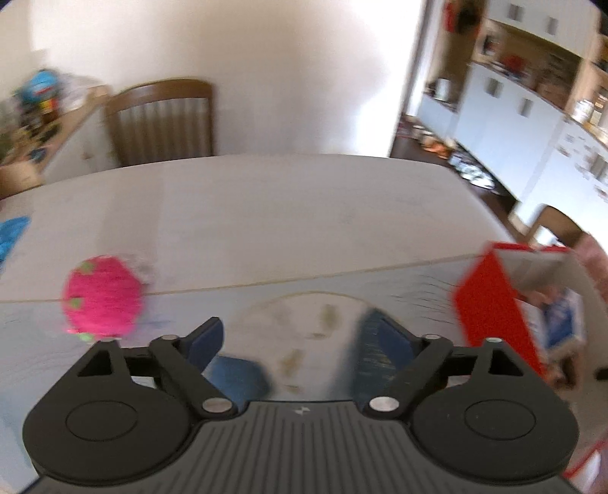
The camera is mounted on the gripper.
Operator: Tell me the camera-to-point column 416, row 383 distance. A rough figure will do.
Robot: Maybe 7cm.
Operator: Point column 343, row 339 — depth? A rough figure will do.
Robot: The depth is 30cm.
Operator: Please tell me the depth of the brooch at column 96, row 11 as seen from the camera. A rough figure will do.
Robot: No brooch in view, so I can't say.
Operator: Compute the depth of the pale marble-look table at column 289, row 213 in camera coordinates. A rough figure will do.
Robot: It's about 43cm away.
